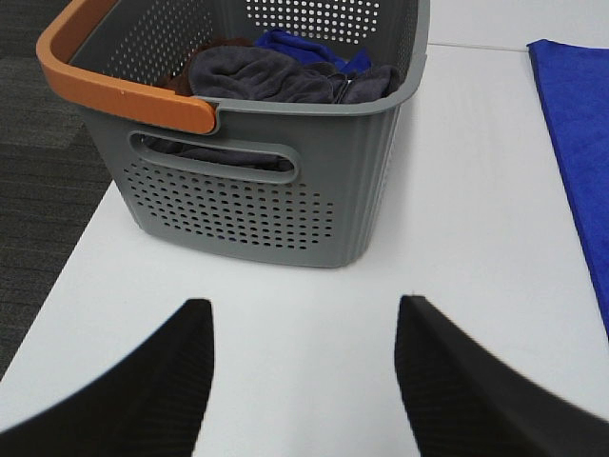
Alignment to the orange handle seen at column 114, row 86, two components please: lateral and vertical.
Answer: Needs 111 millimeters left and 40 millimeters up to point at the orange handle seen at column 114, row 86.
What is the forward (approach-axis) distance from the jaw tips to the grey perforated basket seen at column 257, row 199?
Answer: About 229 millimeters, forward only.
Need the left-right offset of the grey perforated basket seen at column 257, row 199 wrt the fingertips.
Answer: Maybe 31 millimeters left.
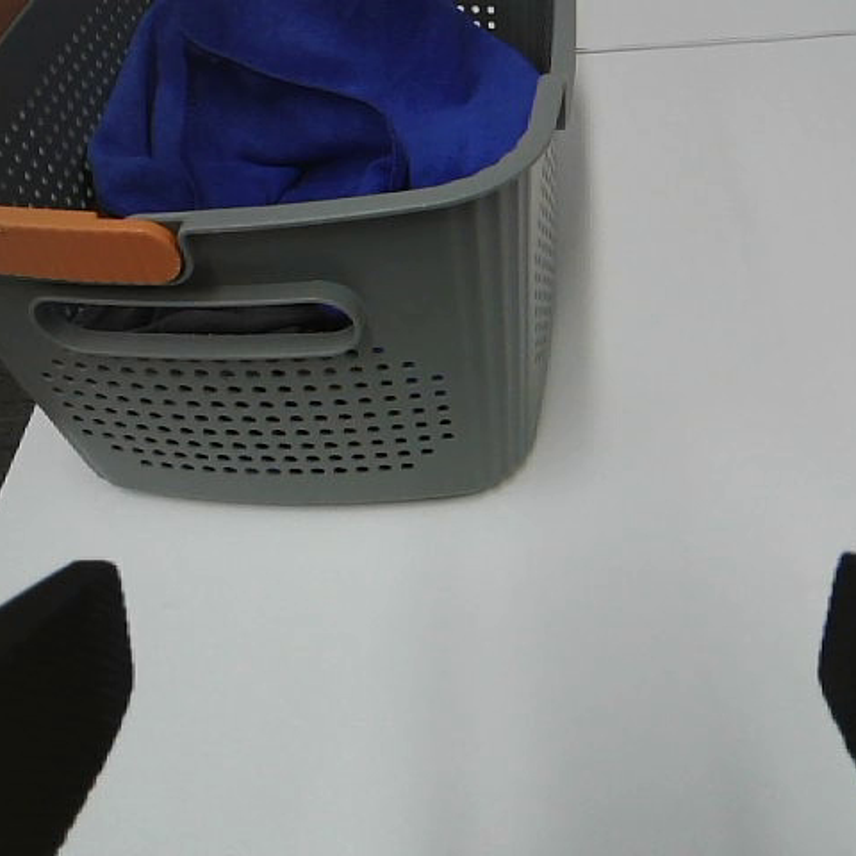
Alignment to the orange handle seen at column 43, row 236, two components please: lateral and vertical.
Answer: Needs 135 millimeters left and 18 millimeters up to point at the orange handle seen at column 43, row 236.
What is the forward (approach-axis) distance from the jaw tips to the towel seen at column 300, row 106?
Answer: About 380 millimeters, forward only.
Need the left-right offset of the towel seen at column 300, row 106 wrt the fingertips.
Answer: Maybe 86 millimeters left.
